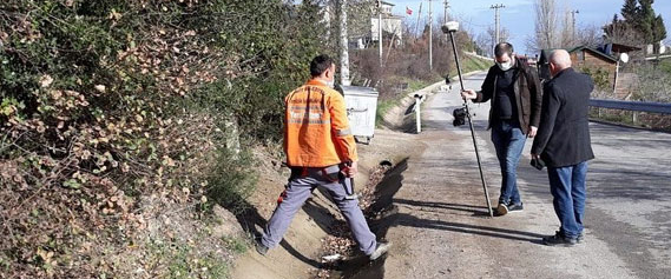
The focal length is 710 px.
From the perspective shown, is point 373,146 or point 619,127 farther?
point 619,127

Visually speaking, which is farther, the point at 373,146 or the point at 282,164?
the point at 373,146

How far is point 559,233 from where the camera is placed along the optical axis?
625 centimetres

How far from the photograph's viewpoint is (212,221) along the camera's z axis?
21.2 ft

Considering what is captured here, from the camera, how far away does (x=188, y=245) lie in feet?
18.6

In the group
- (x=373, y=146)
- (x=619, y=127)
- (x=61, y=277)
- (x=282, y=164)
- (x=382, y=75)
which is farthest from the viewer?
(x=382, y=75)

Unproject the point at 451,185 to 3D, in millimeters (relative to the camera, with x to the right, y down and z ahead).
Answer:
(1633, 650, 9967)

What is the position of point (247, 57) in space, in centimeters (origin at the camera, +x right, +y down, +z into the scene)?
(-96, -89, 772)

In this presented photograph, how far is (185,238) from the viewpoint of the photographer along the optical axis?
5856 millimetres

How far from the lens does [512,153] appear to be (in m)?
7.25

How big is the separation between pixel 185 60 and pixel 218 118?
1651mm

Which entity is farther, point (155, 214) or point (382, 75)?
point (382, 75)

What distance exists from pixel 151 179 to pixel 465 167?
8314 mm

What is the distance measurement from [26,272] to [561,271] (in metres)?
3.84

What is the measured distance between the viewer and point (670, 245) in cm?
601

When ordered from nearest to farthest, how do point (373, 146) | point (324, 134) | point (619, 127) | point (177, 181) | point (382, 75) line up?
point (177, 181), point (324, 134), point (373, 146), point (619, 127), point (382, 75)

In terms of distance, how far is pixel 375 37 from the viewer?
45.5m

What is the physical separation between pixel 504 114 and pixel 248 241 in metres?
2.86

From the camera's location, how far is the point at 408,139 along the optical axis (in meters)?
19.0

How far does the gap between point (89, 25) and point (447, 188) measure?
6.27 meters

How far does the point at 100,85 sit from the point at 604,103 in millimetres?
22750

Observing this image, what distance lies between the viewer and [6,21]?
12.7 ft

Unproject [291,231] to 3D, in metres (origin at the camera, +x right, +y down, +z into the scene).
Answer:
(-0.46, 0.98, 7.59)
